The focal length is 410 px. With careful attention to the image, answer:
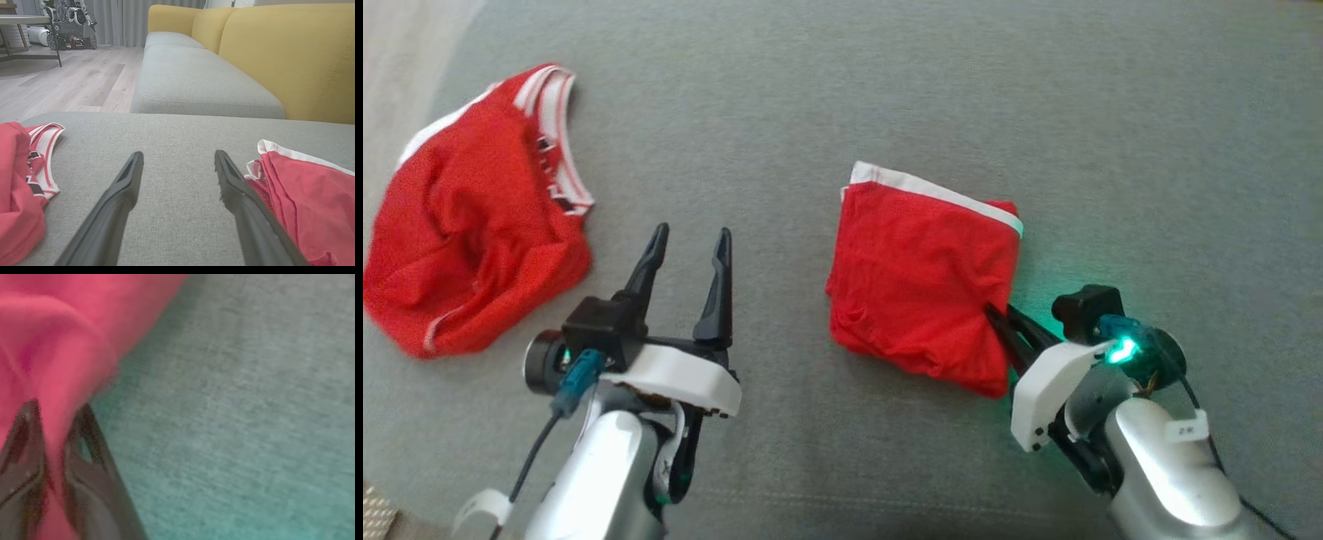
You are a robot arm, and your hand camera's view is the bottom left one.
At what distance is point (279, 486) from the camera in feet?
0.334

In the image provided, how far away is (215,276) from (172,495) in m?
0.063

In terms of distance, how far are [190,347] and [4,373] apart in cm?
5.0

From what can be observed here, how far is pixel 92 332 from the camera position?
8.2cm

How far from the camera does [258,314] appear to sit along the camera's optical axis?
11.8cm

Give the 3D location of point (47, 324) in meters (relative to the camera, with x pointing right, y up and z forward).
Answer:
(-0.026, 0.017, 0.081)

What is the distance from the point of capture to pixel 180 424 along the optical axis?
10.5cm

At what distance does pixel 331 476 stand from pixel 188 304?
0.054 m

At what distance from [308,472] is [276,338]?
0.112 feet

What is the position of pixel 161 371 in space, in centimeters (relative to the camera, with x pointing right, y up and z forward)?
(-0.4, 0.9, 11.0)

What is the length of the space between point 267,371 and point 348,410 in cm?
1.9

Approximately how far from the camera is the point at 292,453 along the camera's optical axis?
10.5 centimetres

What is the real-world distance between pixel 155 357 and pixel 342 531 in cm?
5.6

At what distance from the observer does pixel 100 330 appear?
8.3 centimetres

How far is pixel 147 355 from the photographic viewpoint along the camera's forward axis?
0.112m

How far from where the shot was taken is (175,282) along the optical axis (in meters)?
0.095

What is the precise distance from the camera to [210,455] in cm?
10.3

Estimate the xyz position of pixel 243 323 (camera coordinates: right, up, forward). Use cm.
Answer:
(1.7, 2.2, 11.7)
